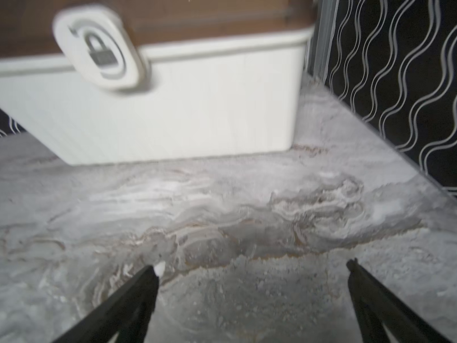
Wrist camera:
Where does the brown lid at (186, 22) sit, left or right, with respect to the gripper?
Left
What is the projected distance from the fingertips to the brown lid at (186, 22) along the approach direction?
4.3 in
